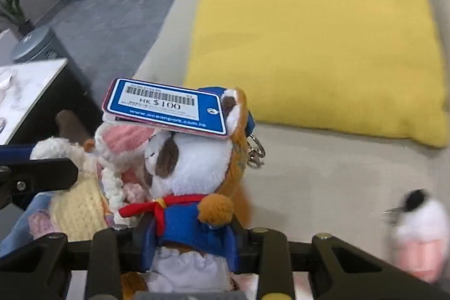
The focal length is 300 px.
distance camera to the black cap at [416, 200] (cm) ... 24.3
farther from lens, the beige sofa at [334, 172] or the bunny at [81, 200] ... beige sofa
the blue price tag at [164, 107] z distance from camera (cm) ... 12.7
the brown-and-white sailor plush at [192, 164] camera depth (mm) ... 124
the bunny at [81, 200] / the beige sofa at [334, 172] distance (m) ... 0.316
